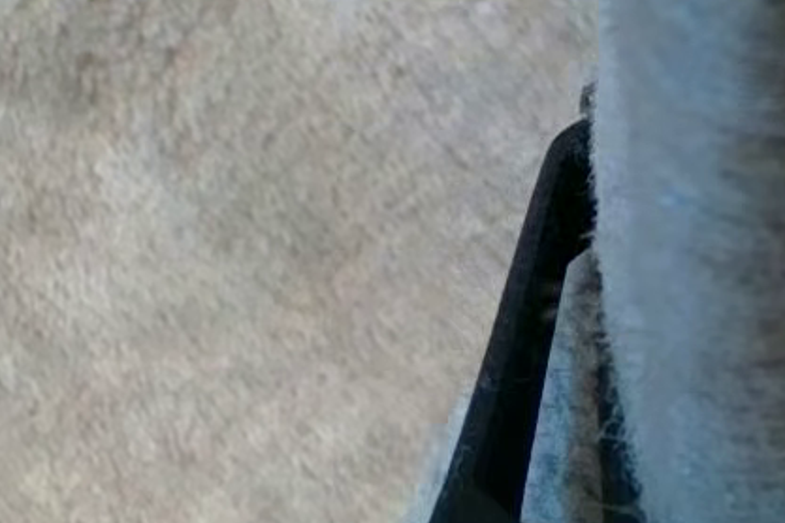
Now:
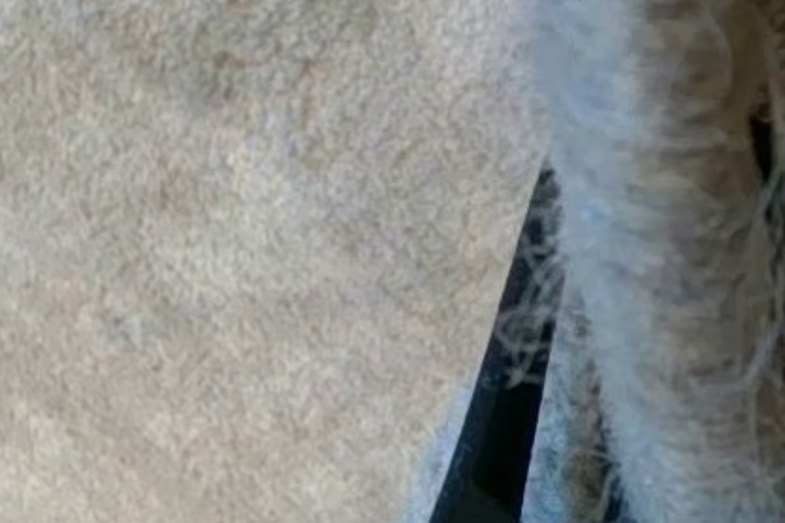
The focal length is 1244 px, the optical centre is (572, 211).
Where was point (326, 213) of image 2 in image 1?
[199, 210]
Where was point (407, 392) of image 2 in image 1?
[292, 393]
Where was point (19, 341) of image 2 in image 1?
out of view
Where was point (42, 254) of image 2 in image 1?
out of view
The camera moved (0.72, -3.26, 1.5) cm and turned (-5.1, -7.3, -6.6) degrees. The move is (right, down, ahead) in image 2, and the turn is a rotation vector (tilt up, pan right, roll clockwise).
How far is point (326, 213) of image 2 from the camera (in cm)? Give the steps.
Match in image 1: (199, 210)
Lens distortion: small
Corrected for the turn = (199, 210) rotated by (5.1, 7.3, 6.6) degrees = (373, 68)
Disparity in y = 68 − 213 = -145 px
Pixels from centre = 68 − 211 = -143 px
Depth = (focal length × move down − pixels from centre × move ahead) ÷ disparity = (1244 × (-3.26) − (-143) × 1.5) ÷ (-145) = (-4055.44 − (-214.5)) ÷ (-145) = -3840.94 ÷ (-145) = 26.5 cm
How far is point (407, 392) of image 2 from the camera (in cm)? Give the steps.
Match in image 1: (292, 393)
Lens distortion: small
Corrected for the turn = (292, 393) rotated by (5.1, 7.3, 6.6) degrees = (444, 255)
Disparity in y = 255 − 392 = -137 px
Pixels from centre = 255 − 211 = 44 px
Depth = (focal length × move down − pixels from centre × move ahead) ÷ disparity = (1244 × (-3.26) − 44 × 1.5) ÷ (-137) = (-4055.44 − 66) ÷ (-137) = -4121.44 ÷ (-137) = 30.1 cm
